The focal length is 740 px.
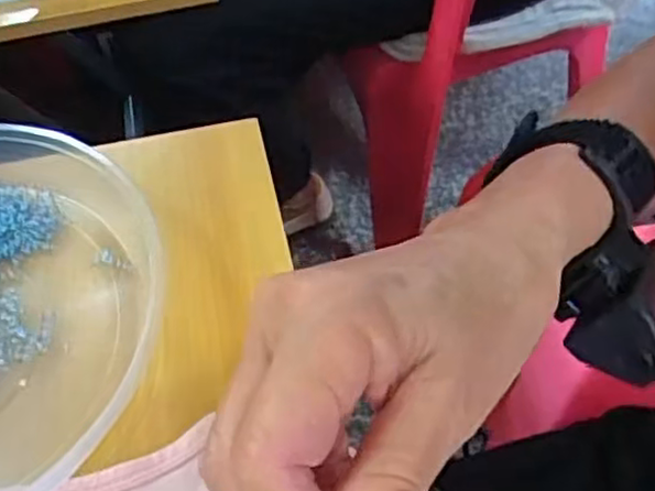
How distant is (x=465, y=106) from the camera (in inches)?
45.43

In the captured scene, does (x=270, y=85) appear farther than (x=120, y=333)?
Yes

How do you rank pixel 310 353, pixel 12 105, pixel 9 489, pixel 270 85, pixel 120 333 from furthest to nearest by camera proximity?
pixel 12 105 → pixel 270 85 → pixel 120 333 → pixel 9 489 → pixel 310 353

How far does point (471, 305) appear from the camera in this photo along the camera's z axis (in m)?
0.209

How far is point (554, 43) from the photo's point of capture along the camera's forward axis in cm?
81.6

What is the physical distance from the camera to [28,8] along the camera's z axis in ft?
1.842

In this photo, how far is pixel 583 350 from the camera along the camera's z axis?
28.9 cm

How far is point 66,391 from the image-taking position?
33.0cm

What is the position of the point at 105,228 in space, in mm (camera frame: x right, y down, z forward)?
(-118, -9, 378)

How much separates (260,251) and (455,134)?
0.806 meters

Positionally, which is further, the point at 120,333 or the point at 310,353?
the point at 120,333

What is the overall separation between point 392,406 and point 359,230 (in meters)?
0.840

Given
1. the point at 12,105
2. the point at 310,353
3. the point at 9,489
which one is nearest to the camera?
the point at 310,353

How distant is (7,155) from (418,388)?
299mm

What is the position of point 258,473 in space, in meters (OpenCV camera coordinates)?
(-0.017, 0.054, 0.179)

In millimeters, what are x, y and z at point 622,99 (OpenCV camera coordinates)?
(120, -62, 329)

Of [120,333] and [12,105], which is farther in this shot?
[12,105]

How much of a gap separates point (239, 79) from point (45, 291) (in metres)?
0.369

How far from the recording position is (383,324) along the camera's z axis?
7.71 inches

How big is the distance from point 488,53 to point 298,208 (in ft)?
1.008

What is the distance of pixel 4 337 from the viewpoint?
33.6cm

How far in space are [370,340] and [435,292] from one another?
0.024 meters

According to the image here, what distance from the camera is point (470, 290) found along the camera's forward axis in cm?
21.0
